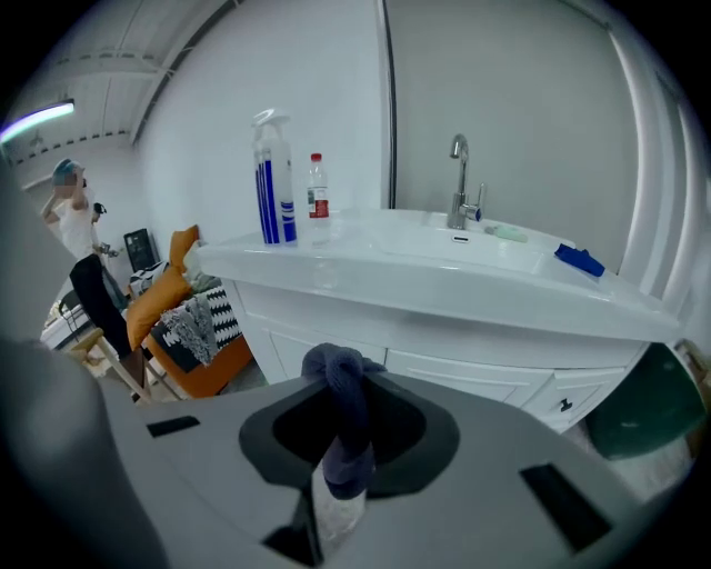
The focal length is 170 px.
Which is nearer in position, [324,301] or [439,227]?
[324,301]

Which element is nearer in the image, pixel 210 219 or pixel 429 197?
pixel 429 197

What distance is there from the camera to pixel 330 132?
0.491m

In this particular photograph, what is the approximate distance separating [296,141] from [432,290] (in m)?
0.784

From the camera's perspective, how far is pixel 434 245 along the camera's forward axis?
390 mm

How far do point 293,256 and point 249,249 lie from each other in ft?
0.251

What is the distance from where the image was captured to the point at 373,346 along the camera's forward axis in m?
0.236

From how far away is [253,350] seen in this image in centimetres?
38.5

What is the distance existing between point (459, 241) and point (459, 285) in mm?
356

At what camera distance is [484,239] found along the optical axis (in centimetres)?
40.0

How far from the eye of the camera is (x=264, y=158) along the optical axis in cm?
19.7

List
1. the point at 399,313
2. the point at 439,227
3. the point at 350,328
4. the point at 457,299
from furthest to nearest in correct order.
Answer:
the point at 439,227 > the point at 350,328 > the point at 399,313 > the point at 457,299

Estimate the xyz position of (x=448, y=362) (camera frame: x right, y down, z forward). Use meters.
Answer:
(0.132, 0.106, 0.208)

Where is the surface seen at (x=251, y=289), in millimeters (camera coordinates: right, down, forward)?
(-178, 3, 263)

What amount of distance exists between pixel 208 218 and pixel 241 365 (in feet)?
3.312

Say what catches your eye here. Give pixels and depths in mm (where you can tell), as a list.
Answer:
- dark blue cloth (344, 406)
- small bottle (318, 186): 438 mm
- blue spray bottle (271, 183): 216 mm

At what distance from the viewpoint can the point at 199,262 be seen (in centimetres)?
23.8

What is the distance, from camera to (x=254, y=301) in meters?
0.278
